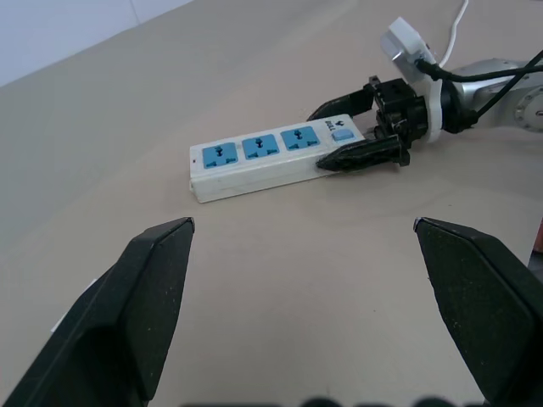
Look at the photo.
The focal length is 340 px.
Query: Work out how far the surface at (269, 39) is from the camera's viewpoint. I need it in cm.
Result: 57.0 cm.
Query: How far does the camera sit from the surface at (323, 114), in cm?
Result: Close to 35.4 cm.
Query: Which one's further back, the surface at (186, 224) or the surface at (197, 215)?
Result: The surface at (197, 215) is more distant.
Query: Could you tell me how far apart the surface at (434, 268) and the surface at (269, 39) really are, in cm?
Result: The distance is about 56.7 cm.
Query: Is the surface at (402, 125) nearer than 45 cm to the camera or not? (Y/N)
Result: Y
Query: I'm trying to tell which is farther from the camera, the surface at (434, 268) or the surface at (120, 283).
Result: The surface at (434, 268), I'd say.
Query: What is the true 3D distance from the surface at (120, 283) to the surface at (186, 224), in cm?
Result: ~3.3 cm
